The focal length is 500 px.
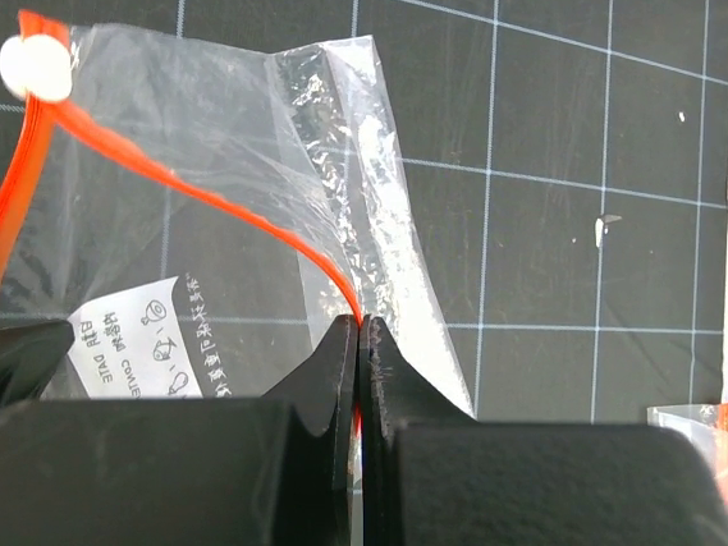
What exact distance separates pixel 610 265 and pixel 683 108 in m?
0.155

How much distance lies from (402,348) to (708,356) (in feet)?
0.940

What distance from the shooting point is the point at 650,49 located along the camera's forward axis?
40.2 centimetres

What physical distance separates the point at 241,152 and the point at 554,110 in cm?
23.3

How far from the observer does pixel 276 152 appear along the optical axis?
11.91 inches

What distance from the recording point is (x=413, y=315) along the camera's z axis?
331 millimetres

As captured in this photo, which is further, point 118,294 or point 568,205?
point 568,205

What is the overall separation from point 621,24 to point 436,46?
6.67 inches

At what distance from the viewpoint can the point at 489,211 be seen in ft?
1.157

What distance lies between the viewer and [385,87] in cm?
32.7

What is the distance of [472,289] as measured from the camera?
348 millimetres

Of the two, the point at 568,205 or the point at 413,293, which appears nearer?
the point at 413,293

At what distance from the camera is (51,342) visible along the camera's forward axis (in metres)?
0.189

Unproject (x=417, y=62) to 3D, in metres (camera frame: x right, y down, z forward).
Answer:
(0.036, -0.142, 0.335)

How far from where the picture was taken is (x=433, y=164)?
1.110 ft

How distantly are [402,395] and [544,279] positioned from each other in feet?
1.011

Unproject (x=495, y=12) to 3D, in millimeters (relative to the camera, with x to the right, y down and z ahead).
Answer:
(94, -187, 354)

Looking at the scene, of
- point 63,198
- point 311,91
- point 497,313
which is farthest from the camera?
point 497,313

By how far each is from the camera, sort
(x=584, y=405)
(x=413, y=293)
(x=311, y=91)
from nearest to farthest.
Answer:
1. (x=311, y=91)
2. (x=413, y=293)
3. (x=584, y=405)

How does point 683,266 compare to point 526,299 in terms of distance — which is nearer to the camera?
point 526,299

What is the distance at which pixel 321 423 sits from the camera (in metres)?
0.073

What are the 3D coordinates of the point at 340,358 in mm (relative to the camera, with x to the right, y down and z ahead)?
(-5, 18, 106)

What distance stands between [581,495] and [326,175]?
29.3cm
